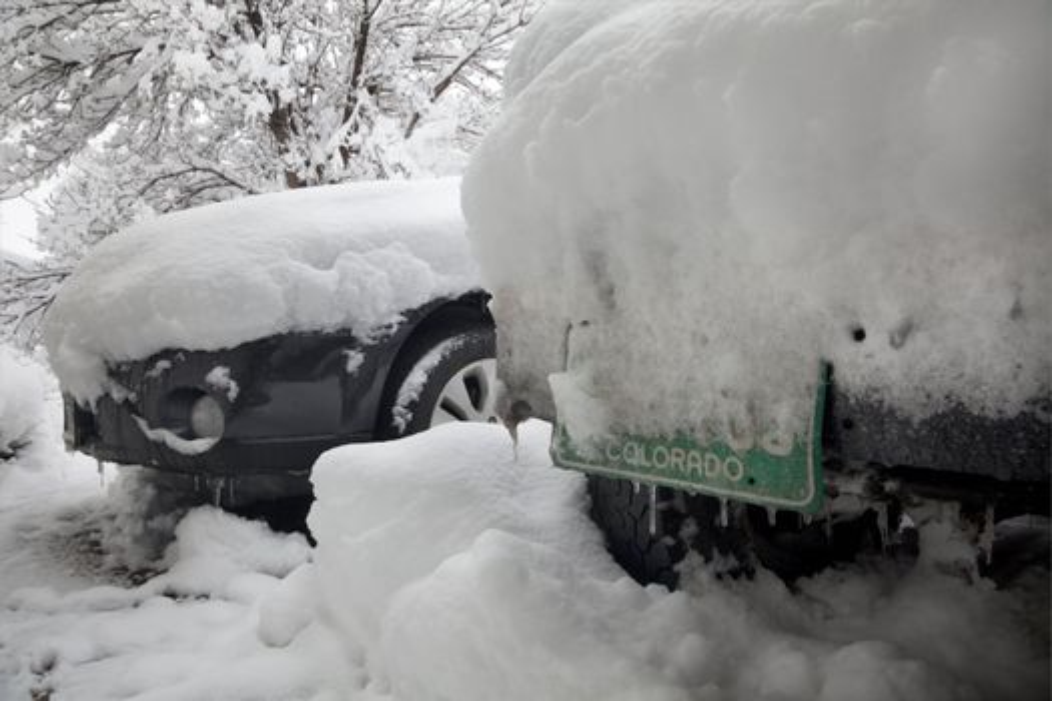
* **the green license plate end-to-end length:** 0.3 meters
